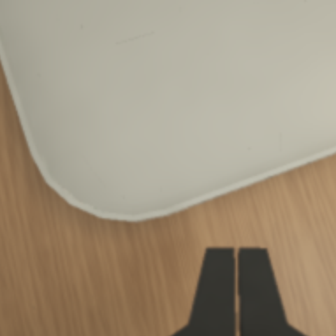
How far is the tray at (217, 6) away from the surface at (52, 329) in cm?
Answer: 17.4 cm.
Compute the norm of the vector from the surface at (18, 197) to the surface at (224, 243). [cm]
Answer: 9.6 cm.
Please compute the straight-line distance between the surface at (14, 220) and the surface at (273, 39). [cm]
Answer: 15.2 cm.
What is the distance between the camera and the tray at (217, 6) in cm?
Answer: 20.0 cm.
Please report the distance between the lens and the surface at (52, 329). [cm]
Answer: 17.9 cm.
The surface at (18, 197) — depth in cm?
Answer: 19.1 cm.
